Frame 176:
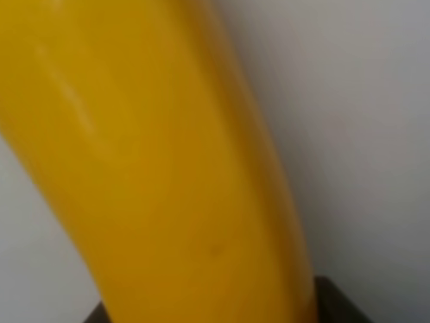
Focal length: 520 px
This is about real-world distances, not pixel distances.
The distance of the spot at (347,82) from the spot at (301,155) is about 0.7 inches.
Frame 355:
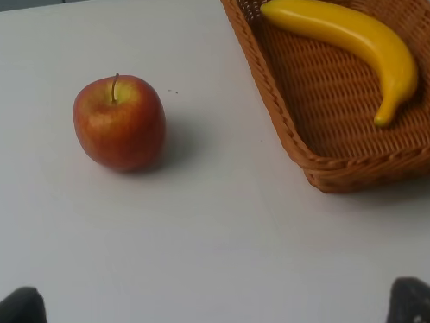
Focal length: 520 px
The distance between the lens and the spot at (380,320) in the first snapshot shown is 5.4 inches.
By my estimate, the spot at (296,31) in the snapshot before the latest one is 4.1 inches from the camera.
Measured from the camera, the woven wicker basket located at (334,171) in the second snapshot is 15.1 inches away.
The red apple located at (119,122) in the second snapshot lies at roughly 16.2 inches from the camera.
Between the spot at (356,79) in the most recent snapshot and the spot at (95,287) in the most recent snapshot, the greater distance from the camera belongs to the spot at (356,79) in the most recent snapshot.
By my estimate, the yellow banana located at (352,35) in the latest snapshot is 20.5 inches from the camera.
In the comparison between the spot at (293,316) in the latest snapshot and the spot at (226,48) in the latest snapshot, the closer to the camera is the spot at (293,316) in the latest snapshot.
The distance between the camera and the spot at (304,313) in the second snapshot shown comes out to 14.9 inches.
